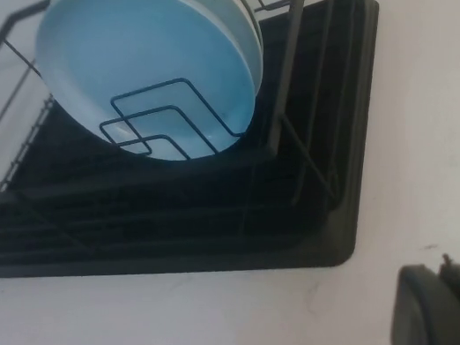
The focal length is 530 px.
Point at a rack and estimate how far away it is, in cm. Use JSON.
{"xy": [292, 176], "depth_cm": 40.5}
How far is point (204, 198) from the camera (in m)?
0.446
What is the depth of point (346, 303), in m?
0.365
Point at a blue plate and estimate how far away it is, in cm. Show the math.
Location: (111, 41)
Endpoints: (43, 19), (250, 118)
Apparent span = sqrt((250 - 43)^2 + (118 - 19)^2) = 229 px
True span: about 18.3 cm
Distance from the camera = focal length * true span / apparent span = 530 * 18.3 / 229 = 42.4 cm
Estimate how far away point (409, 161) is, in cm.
40.9
